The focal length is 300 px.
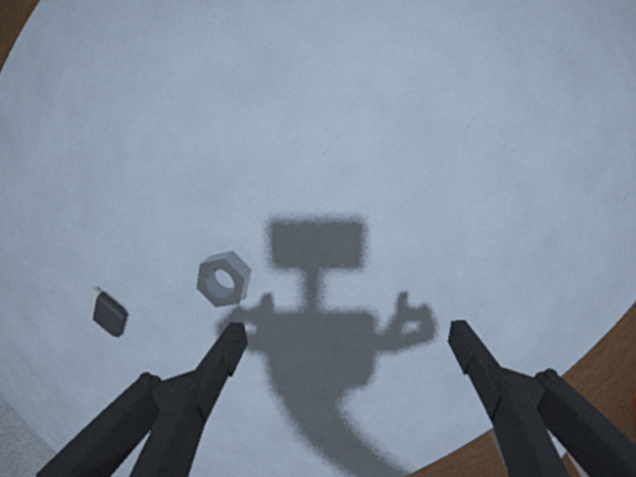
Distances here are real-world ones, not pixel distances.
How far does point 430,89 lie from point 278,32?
0.336 ft

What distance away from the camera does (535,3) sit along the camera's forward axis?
0.447 feet

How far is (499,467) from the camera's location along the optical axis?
3.756 ft

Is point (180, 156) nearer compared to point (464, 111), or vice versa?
point (464, 111)

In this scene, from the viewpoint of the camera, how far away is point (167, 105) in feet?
0.587

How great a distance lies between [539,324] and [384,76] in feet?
0.745

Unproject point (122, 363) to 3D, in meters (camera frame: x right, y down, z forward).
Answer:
(-0.197, 0.119, 0.242)

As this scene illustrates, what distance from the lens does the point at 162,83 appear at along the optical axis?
0.175 meters

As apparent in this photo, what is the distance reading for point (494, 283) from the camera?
7.65 inches

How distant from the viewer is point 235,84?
0.173 metres

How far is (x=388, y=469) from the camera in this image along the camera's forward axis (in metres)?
0.257

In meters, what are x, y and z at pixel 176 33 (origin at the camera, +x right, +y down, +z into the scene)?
(-0.101, -0.143, 0.165)

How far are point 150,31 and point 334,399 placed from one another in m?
0.324

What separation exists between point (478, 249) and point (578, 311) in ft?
0.435

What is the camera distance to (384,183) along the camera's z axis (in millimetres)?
183
